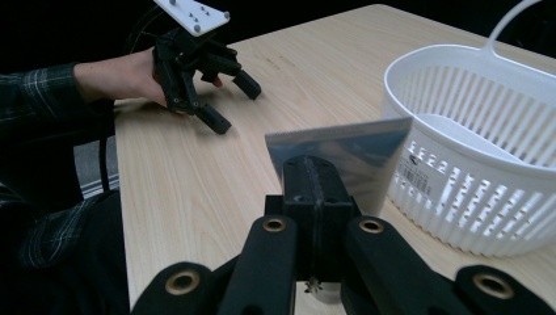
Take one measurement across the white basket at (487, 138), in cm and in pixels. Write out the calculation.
Actual span ~ 16.8 cm
Edge pixels: (469, 47), (469, 252)
Span in the image = 252 - 47 = 205 px
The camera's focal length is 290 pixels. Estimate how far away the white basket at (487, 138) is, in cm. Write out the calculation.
Distance = focal length * actual span / span in the image = 290 * 16.8 / 205 = 23.8 cm
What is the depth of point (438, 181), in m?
0.188
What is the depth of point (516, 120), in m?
0.230
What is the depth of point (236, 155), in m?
0.327
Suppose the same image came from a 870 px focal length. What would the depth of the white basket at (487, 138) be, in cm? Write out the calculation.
Distance = focal length * actual span / span in the image = 870 * 16.8 / 205 = 71.3 cm
